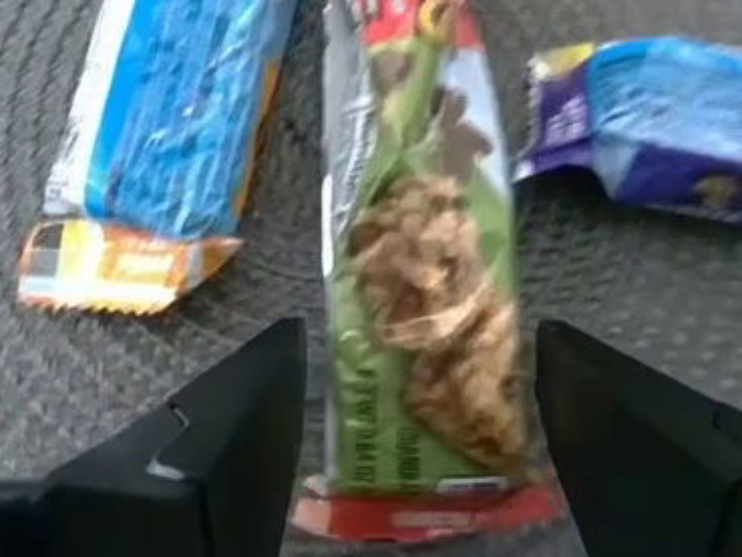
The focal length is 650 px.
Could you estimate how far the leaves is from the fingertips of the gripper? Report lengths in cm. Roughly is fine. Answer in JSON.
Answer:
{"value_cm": null}
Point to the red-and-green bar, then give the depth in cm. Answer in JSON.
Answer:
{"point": [421, 190], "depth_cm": 11}
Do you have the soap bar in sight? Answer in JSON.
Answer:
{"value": false}
